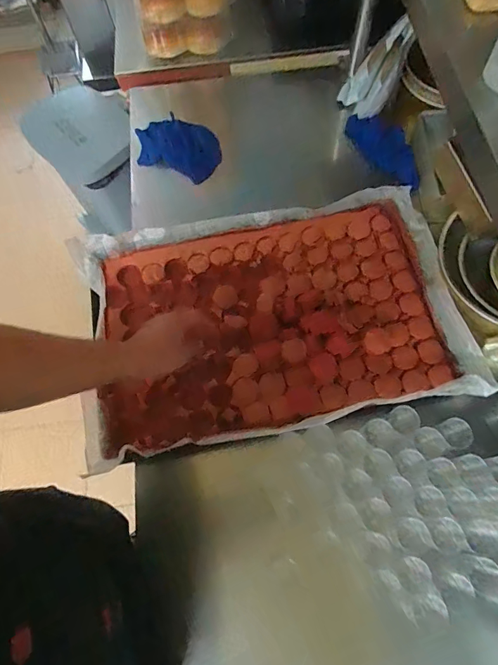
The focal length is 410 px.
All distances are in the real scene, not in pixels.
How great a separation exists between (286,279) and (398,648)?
1.900ft

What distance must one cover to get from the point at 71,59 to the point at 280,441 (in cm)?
188.8

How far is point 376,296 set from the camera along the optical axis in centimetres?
71.2

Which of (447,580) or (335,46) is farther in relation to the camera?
(335,46)

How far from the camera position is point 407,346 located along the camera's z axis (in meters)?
0.676

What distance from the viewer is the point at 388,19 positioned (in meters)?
0.820

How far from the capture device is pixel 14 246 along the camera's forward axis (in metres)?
1.979

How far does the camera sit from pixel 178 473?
2.097 feet

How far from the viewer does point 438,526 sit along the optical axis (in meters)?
0.591

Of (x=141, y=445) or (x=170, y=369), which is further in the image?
(x=141, y=445)

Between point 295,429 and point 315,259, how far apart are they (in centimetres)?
30.8

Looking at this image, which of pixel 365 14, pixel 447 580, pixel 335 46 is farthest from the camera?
pixel 335 46

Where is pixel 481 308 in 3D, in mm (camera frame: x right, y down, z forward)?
(379, -39, 663)

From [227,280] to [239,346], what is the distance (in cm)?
12.8

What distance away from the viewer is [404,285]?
719 mm

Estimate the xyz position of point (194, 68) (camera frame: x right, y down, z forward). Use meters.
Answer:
(-0.129, -0.623, 0.958)

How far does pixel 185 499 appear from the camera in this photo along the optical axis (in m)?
0.625

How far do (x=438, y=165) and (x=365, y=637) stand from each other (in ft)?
2.685

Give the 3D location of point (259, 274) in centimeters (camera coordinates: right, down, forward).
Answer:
(1.9, -10.5, 73.5)

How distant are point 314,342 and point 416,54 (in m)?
0.566

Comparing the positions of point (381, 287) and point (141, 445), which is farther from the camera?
point (381, 287)

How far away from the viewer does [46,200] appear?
6.280ft

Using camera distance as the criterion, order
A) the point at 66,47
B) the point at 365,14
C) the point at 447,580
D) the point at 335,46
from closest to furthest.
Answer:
1. the point at 447,580
2. the point at 365,14
3. the point at 335,46
4. the point at 66,47
